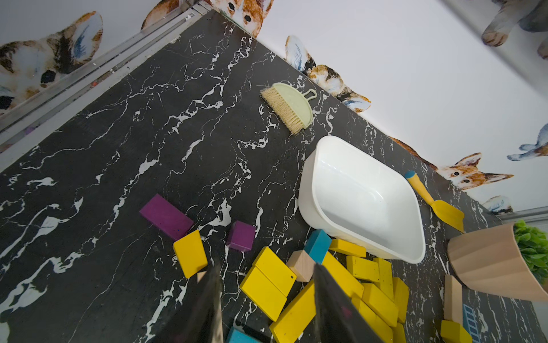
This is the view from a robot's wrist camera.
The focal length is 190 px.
With respect to the gripper, is the tub at (307, 193) located on the left or on the right?
right

Advance the TCP 9 cm along its approach direction: would it remain short of the tub at (307, 193)? Return a boolean.
true

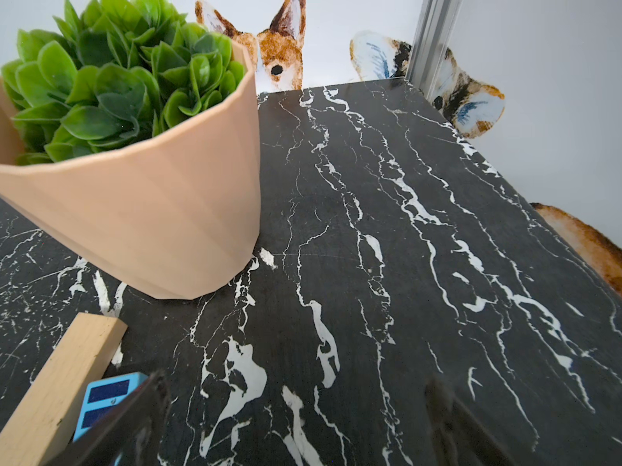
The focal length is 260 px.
With respect to the gripper, is the plain wooden bar at (55, 388) located on the left or on the right?
left

Advance the TCP 2 cm along its approach direction: would it remain short of the plain wooden bar at (55, 388)? Return a boolean.
true

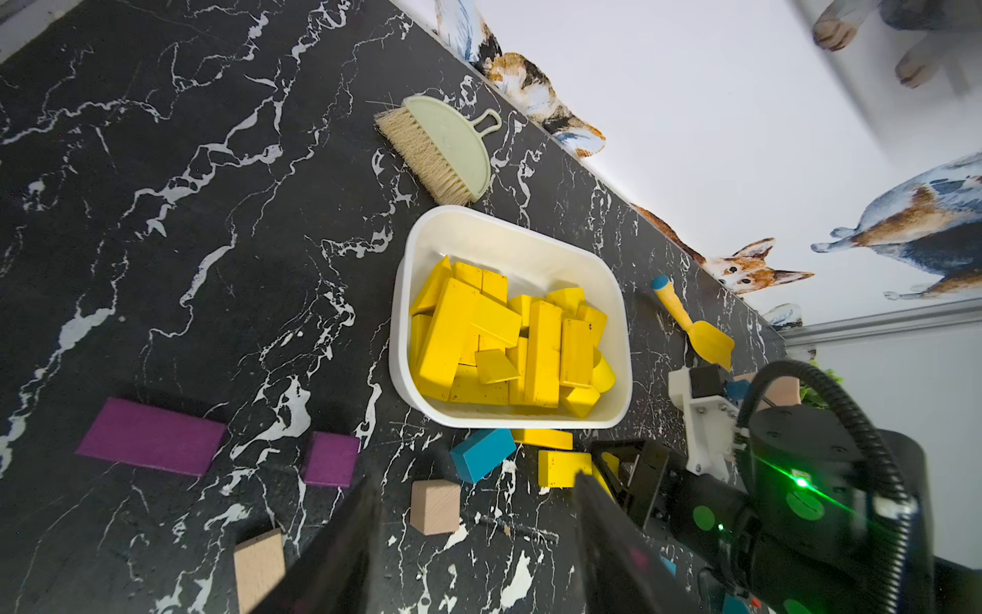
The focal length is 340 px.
With respect to the gripper, is the white tray at (509, 234) located on the left or on the right?
right

Advance the TCP 11 cm along its approach direction: would it remain short of the white tray at (509, 234)? Return a boolean.
true

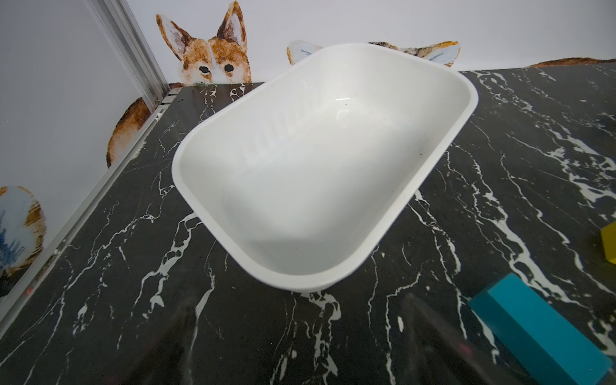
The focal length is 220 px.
With respect to the gripper, is the teal block located on the left or on the right?
right

Advance the TCP 6 cm along its approach direction: would it remain short of the white tub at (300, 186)? Return a boolean.
true

